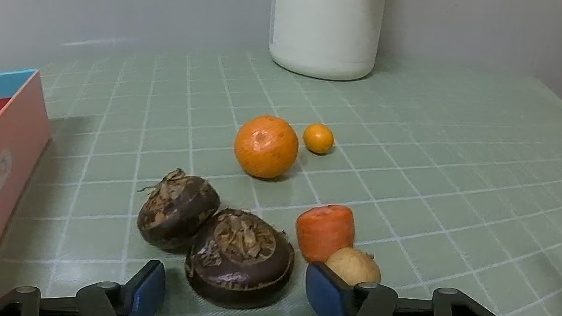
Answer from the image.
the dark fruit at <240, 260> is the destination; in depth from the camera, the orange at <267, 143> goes closer
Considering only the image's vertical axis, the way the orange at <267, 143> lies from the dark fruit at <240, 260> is up.
